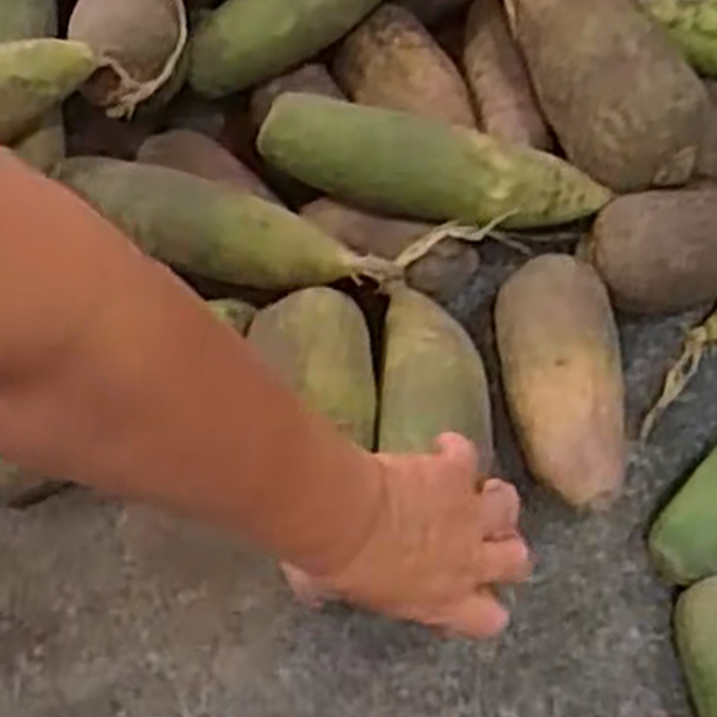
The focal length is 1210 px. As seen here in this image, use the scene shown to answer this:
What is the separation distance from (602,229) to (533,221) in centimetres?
4.4

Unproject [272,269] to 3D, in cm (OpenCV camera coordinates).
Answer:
(-4.9, -5.1, 69.4)

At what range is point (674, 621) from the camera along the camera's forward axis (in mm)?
612

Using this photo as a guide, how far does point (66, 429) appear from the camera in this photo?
31.7 cm

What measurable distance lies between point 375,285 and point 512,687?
0.230 m

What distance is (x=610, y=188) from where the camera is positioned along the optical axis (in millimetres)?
717

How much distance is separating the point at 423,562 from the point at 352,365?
0.535 feet

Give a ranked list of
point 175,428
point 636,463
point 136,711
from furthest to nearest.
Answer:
point 636,463 → point 136,711 → point 175,428

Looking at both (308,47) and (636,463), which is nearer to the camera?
(636,463)

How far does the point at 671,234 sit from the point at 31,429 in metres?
0.456

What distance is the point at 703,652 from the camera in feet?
1.921

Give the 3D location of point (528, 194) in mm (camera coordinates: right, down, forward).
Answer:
(97, -94, 691)

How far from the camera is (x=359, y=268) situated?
0.679m

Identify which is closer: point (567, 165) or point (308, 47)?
point (567, 165)

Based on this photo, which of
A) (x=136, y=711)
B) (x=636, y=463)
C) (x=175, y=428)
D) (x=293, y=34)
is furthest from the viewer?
(x=293, y=34)

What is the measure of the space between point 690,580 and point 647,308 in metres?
0.168

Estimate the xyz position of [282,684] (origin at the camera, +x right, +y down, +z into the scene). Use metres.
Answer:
(-0.039, 0.167, 0.624)

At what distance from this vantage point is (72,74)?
69.9cm

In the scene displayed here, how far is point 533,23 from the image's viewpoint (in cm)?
73.1

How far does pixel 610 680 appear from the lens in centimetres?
61.9

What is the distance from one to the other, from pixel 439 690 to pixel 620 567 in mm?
120

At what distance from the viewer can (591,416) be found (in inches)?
24.85

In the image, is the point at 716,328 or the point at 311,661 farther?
the point at 716,328
